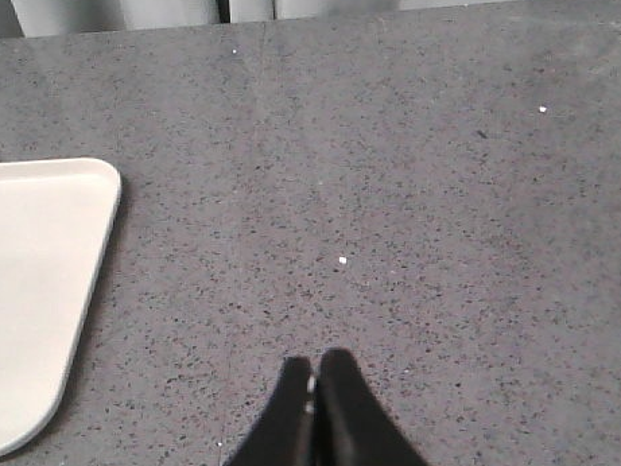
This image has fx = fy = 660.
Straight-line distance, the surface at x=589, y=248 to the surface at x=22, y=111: 0.444 m.
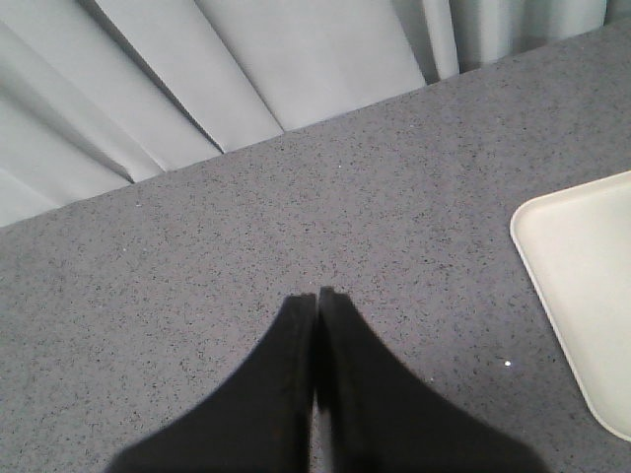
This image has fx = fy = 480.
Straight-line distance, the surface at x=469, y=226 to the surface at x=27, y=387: 0.525 m.
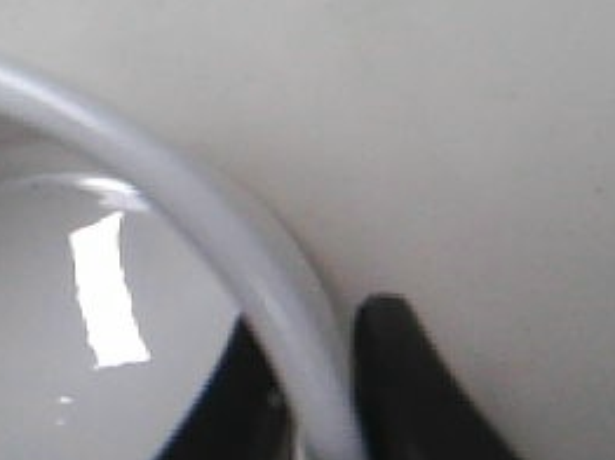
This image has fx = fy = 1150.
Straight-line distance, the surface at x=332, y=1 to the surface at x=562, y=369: 0.071 m.
